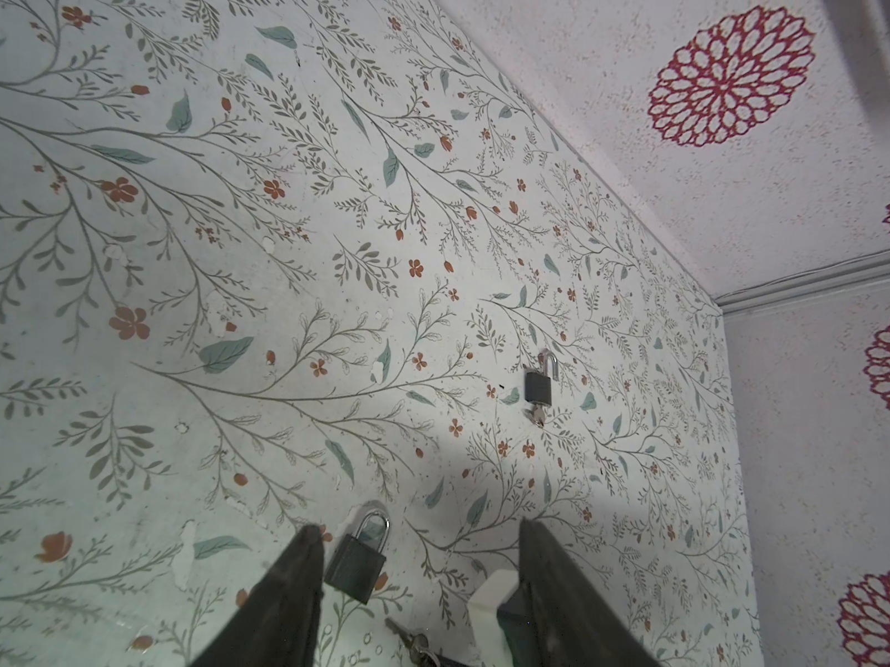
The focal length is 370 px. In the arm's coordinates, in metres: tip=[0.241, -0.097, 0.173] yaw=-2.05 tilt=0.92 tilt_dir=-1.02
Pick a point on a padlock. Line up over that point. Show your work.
Padlock: pixel (355, 566)
Spot straight below the gripper: (265, 490)
Error right in the image ≈ 0.057 m
Error up in the image ≈ -0.044 m
Image right, in the arm's axes = (cos(yaw), sin(yaw)) = (cos(-2.05), sin(-2.05)) = (-0.461, -0.887)
Image up, in the arm's axes = (-sin(yaw), cos(yaw)) = (0.887, -0.461)
Move = error right × image right + error up × image up = 0.057 × (-0.461, -0.887) + (-0.044) × (0.887, -0.461) = (-0.065, -0.030) m
Goal = tip + move = (0.241, -0.097) + (-0.065, -0.030) = (0.176, -0.127) m
Length of the move = √((-0.065)² + (-0.030)²) = 0.072 m
Lined up before the move (within 0.02 m)? 0.072 ≥ 0.02, so no
